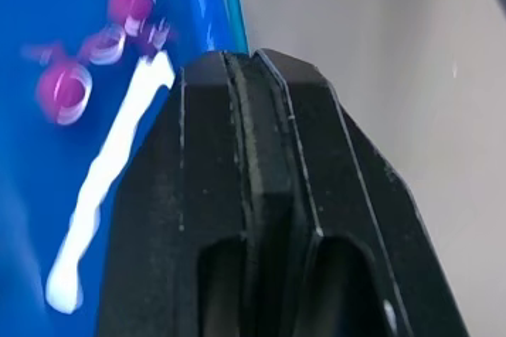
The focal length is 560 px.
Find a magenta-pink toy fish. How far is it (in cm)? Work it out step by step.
Location: (65, 82)
Endpoints: (37, 88), (89, 74)
Span in pixels = √((89 - 37)² + (88 - 74)²) = 54 px
Real span ≈ 2.0 cm
Distance from the camera = focal length × real span / span in pixels = 560 × 2.0 / 54 = 20.7 cm
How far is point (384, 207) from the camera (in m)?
0.06
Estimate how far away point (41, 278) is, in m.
0.19
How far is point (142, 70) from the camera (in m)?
0.21
